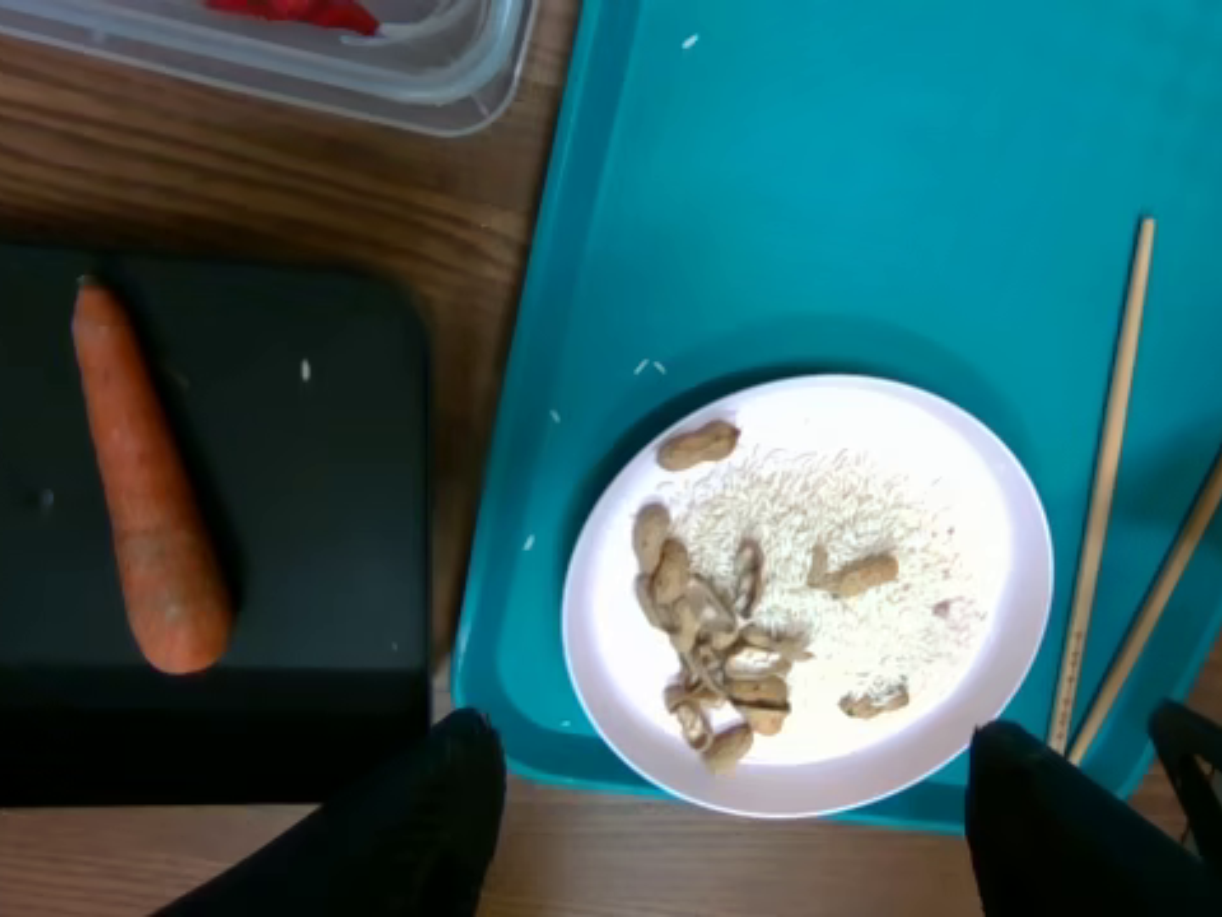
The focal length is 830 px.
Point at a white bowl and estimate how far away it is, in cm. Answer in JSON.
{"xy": [879, 419], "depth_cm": 30.3}
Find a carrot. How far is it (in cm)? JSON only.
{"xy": [179, 602], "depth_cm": 26.5}
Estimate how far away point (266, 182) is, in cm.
25.4
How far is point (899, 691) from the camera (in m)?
0.343
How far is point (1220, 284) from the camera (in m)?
0.309
